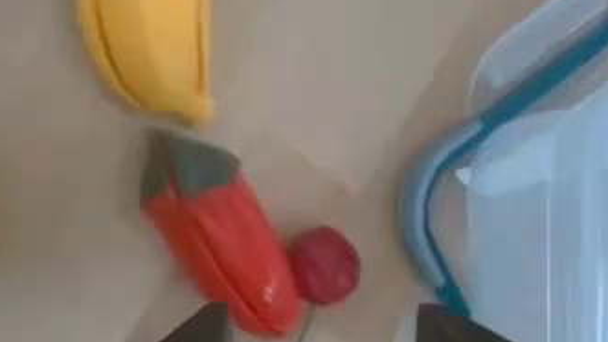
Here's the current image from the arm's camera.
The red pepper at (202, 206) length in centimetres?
7.2

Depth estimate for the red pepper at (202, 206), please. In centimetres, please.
16.8

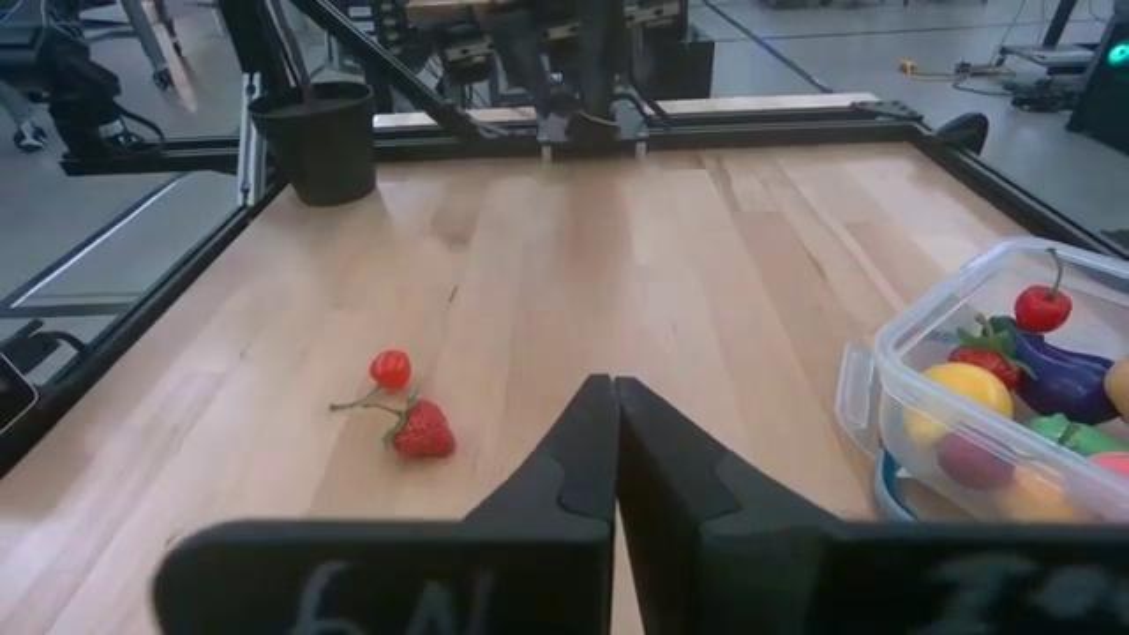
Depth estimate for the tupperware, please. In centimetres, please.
21.2

